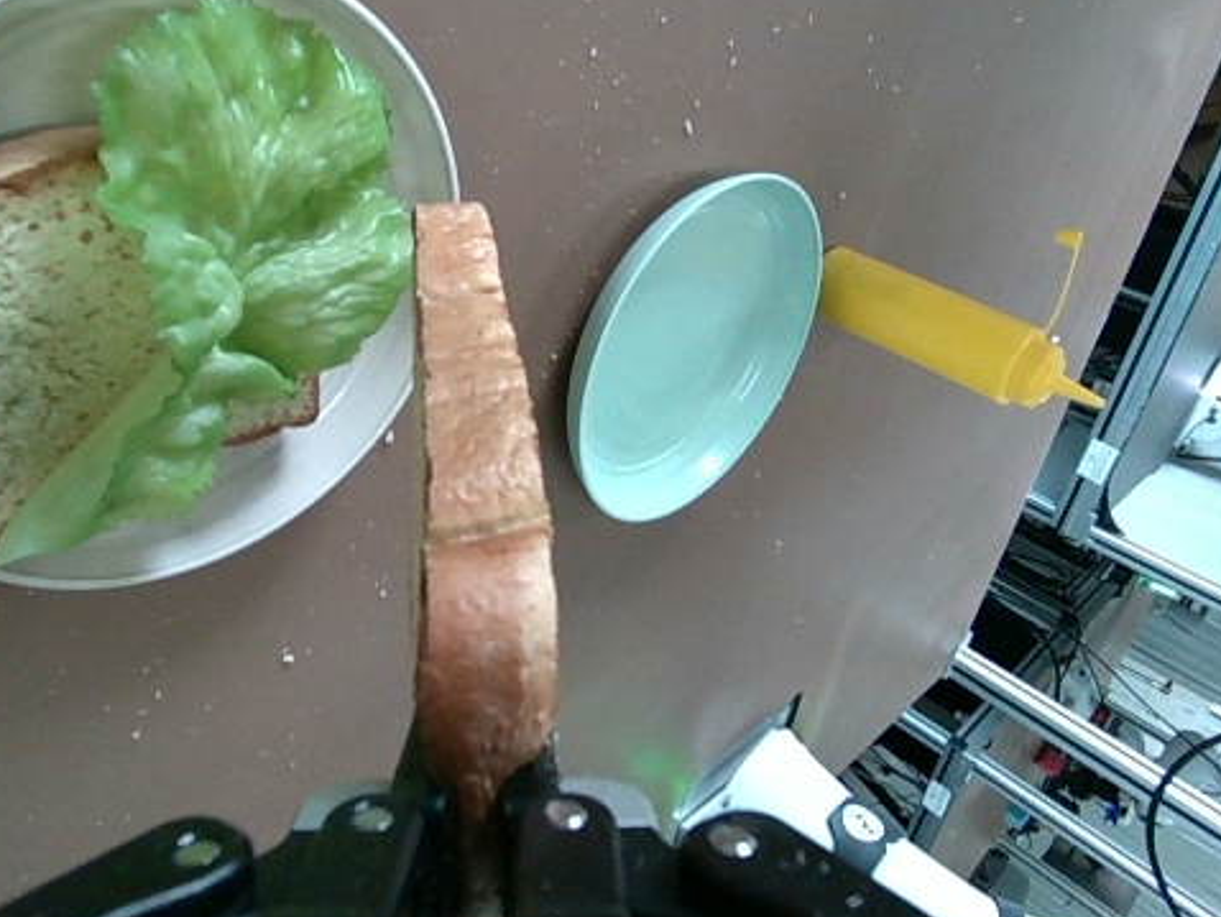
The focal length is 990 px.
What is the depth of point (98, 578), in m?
0.32
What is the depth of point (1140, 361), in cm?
192.7
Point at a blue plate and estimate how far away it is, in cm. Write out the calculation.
Location: (701, 318)
Opposite edges: (608, 511), (775, 178)
Size in pixels = √((775 - 608)² + (511 - 178)²) = 373 px
Real size ≈ 19.7 cm
Depth = focal length × real size / size in pixels = 990 × 19.7 / 373 = 52.3 cm
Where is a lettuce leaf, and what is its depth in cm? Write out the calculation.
Location: (246, 136)
Opposite edges: (181, 511), (287, 19)
Size in pixels = √((287 - 181)² + (511 - 19)²) = 503 px
Real size ≈ 15.0 cm
Depth = focal length × real size / size in pixels = 990 × 15.0 / 503 = 29.5 cm
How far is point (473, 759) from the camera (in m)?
0.13
